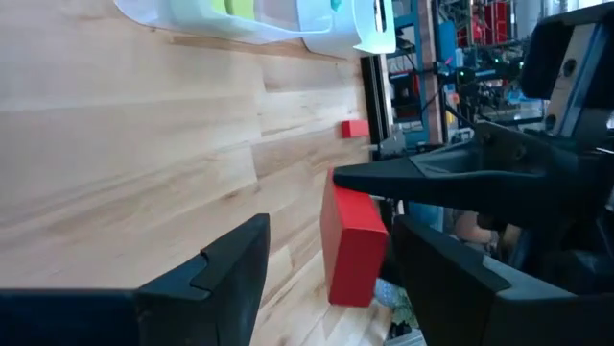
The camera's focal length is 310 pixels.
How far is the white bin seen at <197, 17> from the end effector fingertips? 206 millimeters
